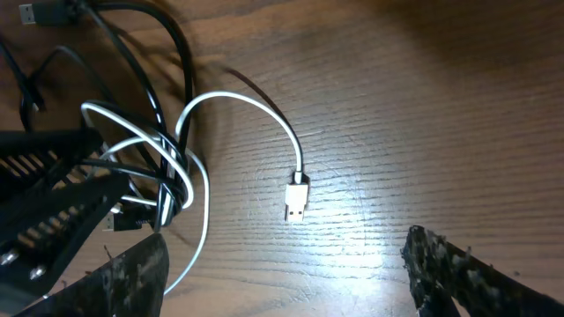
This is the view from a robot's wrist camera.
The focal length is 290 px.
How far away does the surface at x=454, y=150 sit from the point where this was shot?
157 millimetres, roughly.
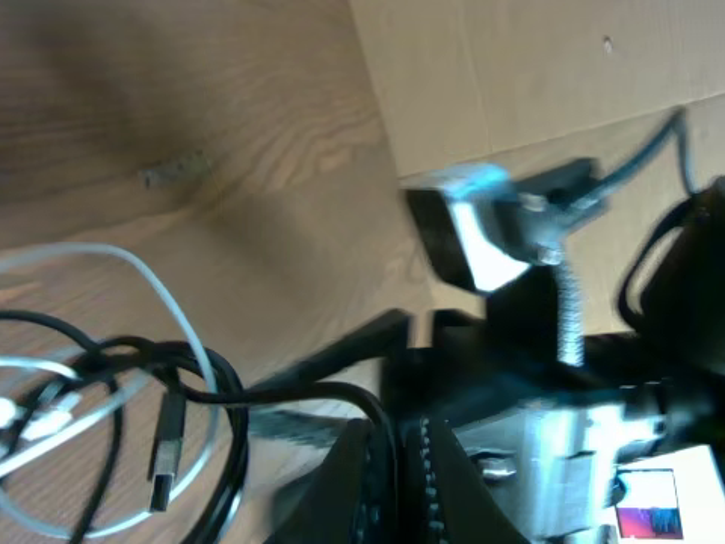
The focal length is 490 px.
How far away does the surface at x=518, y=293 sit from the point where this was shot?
176 millimetres, roughly.
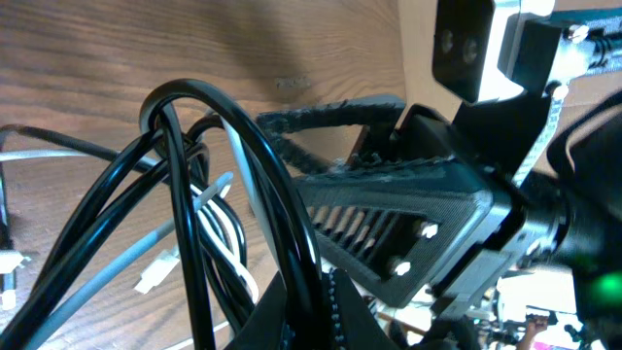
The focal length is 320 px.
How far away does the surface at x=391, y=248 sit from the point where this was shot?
123 millimetres, roughly.
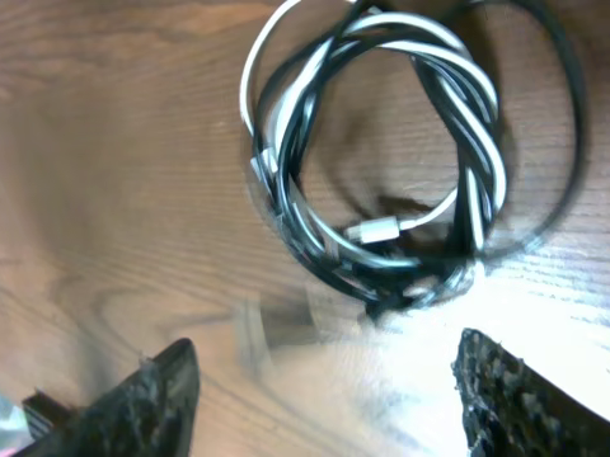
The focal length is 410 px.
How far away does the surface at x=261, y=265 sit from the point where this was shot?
263 millimetres, roughly.
